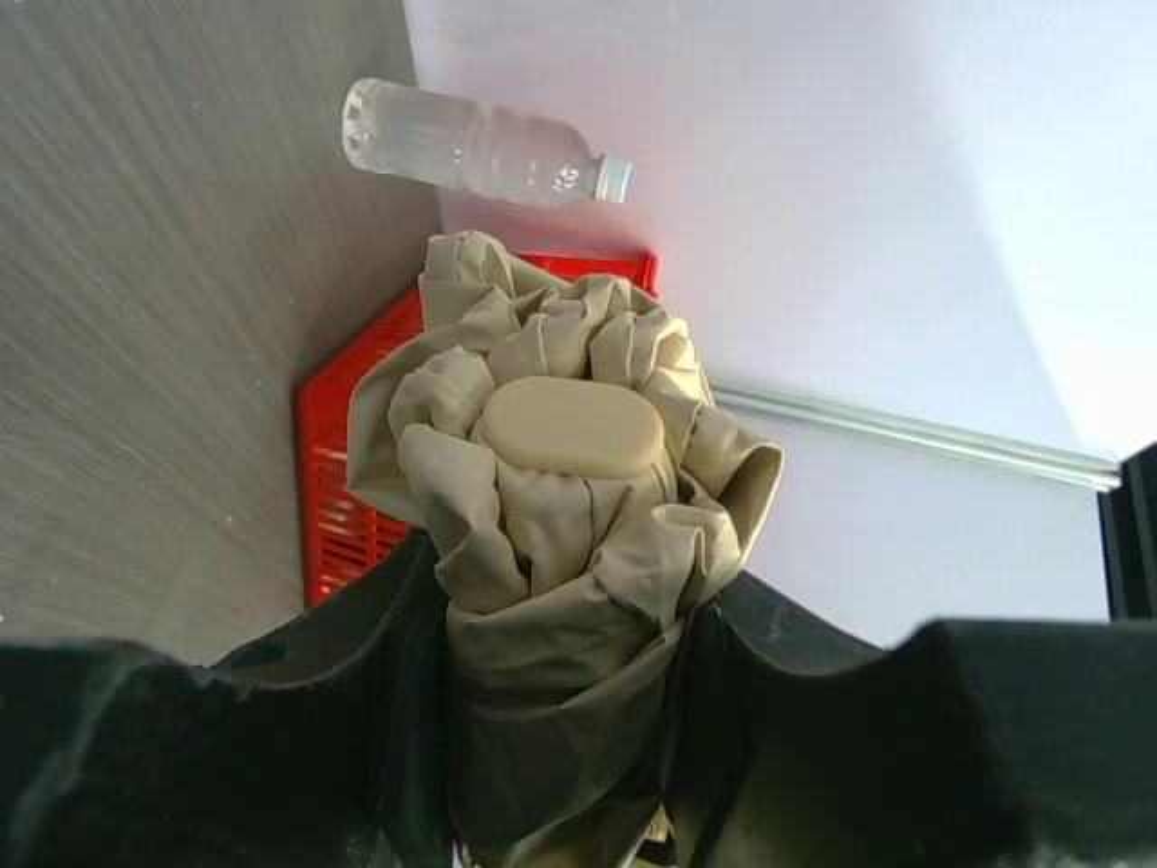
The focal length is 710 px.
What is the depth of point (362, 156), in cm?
52.2
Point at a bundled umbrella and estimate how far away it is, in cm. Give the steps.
Location: (570, 425)
Endpoints: (448, 756), (624, 279)
Size in the image = √((624 - 448)² + (756 - 279)²) = 508 px
True size ≈ 8.2 cm
Distance = focal length × true size / size in the image = 710 × 8.2 / 508 = 11.5 cm
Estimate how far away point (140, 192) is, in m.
0.32
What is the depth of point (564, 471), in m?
0.10
